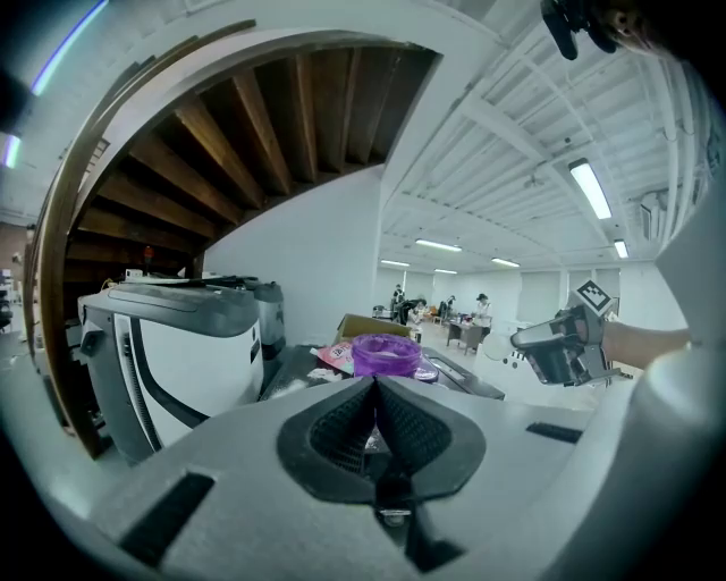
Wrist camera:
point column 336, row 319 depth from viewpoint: 1.7 m
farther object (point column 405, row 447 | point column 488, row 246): Point column 488, row 246
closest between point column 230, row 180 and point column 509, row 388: Point column 230, row 180
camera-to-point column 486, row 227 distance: 2.9 m
